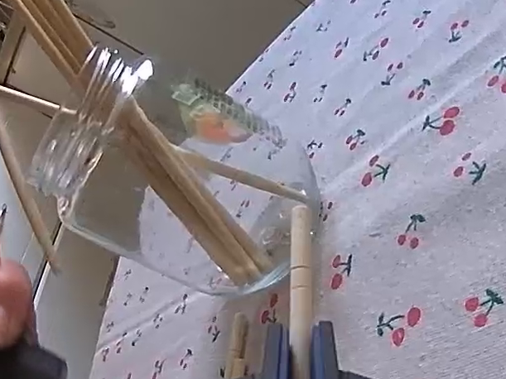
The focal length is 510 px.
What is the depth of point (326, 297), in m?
0.197
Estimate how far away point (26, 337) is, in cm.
14.6
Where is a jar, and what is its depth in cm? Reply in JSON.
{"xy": [129, 126], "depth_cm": 18.2}
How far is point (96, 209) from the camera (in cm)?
19.3
